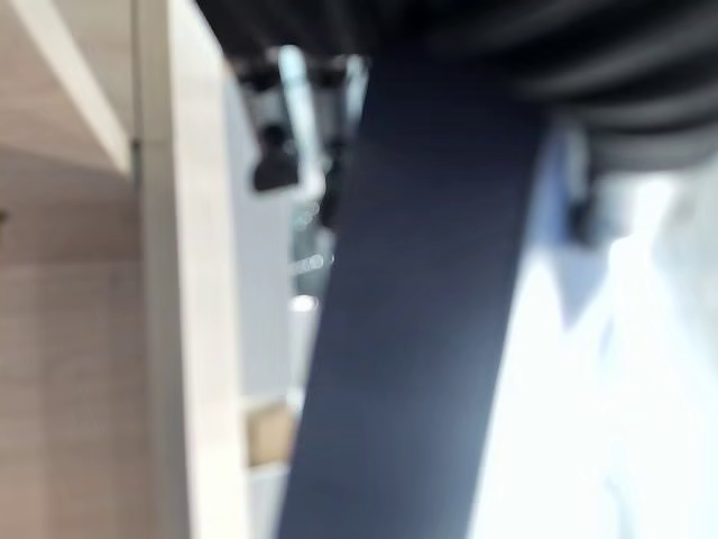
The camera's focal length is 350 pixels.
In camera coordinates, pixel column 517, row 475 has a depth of 10.5 cm.
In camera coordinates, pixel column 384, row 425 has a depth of 8.9 cm.
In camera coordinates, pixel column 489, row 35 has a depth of 6.4 cm.
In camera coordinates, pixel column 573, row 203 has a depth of 11.2 cm.
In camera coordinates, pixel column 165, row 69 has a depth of 19.5 cm.
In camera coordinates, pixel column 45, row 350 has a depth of 35.1 cm.
